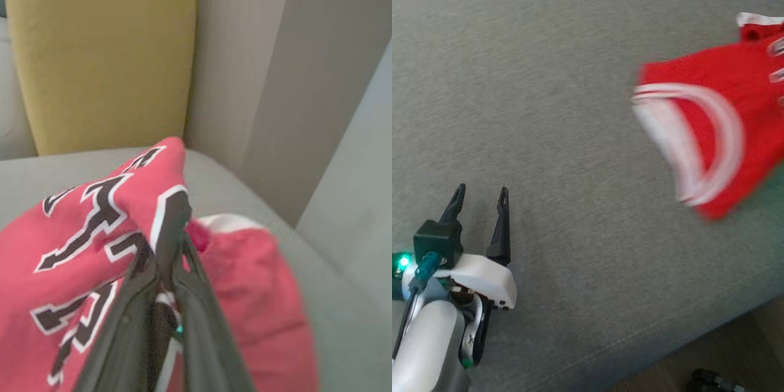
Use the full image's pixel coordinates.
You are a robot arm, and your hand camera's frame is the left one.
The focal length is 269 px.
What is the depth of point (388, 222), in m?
0.460
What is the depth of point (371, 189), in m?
0.480
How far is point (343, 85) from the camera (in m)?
0.437
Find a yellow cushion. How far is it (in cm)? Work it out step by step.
Pixel: (102, 70)
Endpoints: (18, 77), (191, 77)
Apparent size = 191 - 18 = 173 px
Actual size ≈ 30.3 cm
Distance = focal length * actual size / apparent size = 269 * 30.3 / 173 = 47.1 cm
